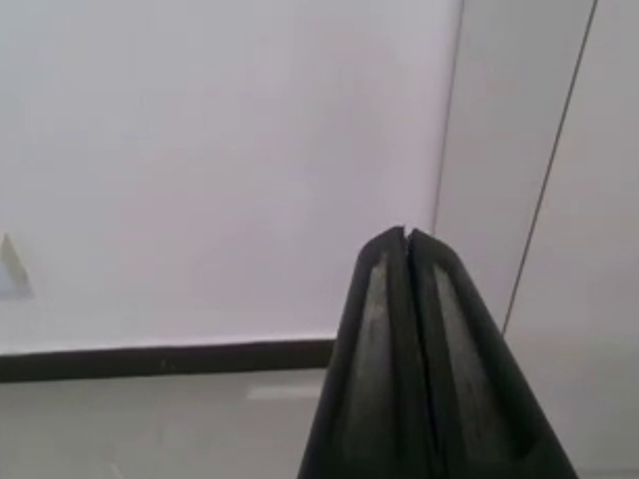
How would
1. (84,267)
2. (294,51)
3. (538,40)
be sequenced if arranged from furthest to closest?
(84,267) > (294,51) > (538,40)

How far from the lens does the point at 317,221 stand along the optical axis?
2.495 ft

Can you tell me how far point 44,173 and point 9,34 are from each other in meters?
0.148

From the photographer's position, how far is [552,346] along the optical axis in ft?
1.786

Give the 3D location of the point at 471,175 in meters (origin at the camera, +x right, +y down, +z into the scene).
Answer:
(0.133, -0.055, 0.593)

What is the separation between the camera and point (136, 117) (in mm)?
662

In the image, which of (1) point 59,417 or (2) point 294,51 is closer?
(2) point 294,51

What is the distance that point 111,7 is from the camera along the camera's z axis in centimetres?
59.2

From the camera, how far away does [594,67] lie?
1.198ft

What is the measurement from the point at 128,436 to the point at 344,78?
1.765 feet

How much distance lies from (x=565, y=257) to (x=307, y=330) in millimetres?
473

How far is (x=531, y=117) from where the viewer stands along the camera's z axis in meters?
0.427

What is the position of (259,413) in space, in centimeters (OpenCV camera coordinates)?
(-8.1, 23.1, 89.3)

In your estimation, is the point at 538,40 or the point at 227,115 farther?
the point at 227,115

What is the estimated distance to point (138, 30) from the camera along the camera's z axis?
607 millimetres

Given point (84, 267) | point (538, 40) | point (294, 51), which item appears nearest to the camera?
point (538, 40)

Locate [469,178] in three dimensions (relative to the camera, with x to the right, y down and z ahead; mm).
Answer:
(133, -54, 601)

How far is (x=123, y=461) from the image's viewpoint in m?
0.851

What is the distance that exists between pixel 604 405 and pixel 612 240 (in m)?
0.233

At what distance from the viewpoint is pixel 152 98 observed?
0.651m

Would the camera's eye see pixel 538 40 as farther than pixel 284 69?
No

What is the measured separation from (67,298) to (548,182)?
0.611 meters

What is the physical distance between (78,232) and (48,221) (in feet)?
0.102
